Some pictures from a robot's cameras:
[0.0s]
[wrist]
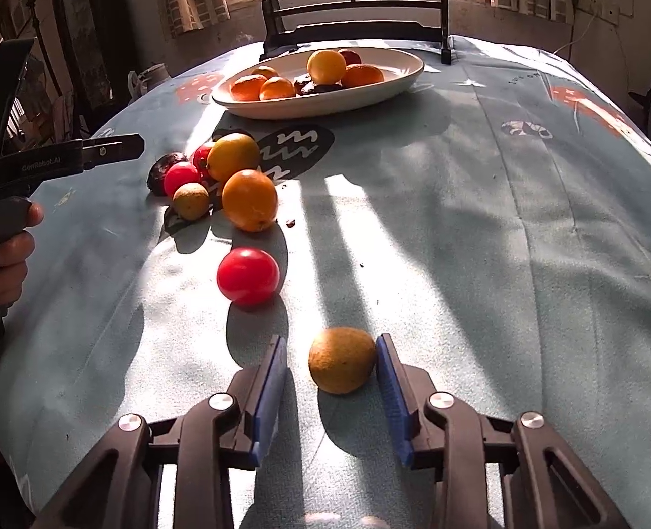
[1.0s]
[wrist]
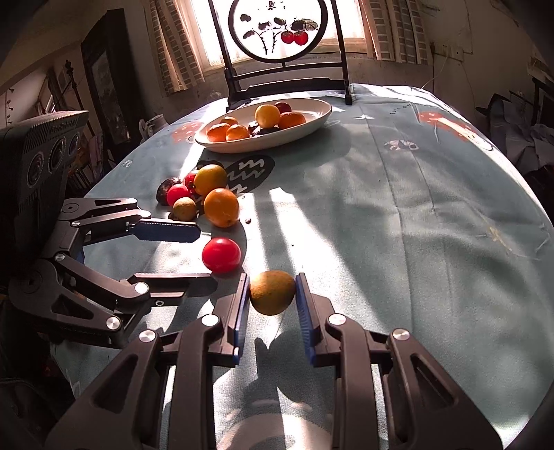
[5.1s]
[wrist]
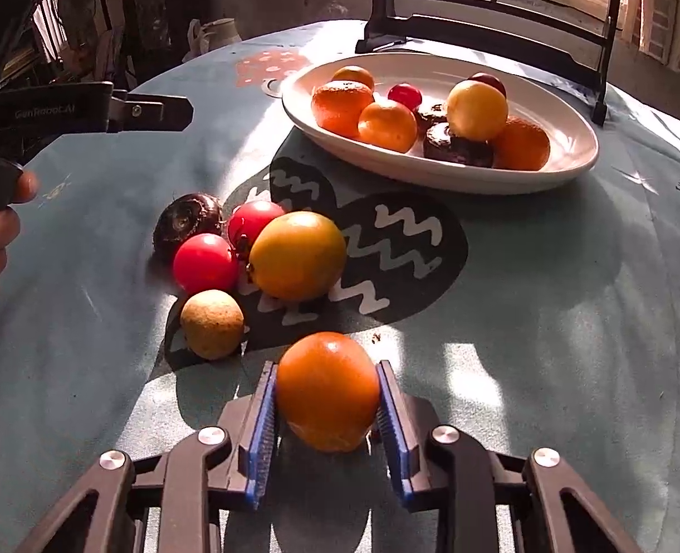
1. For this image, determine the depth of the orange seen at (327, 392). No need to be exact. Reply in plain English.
From the viewpoint of this photo, the orange seen at (327, 392) is 10cm away.
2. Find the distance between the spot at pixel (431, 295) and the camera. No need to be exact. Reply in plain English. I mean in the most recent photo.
Looking through the camera, the spot at pixel (431, 295) is about 15cm away.
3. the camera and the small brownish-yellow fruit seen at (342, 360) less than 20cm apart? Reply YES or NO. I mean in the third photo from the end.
YES
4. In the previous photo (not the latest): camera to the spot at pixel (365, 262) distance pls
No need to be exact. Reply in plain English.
From the lens, the spot at pixel (365, 262) is about 14cm away.
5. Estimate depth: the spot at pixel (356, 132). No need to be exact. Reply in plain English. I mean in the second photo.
The spot at pixel (356, 132) lies at roughly 30cm from the camera.
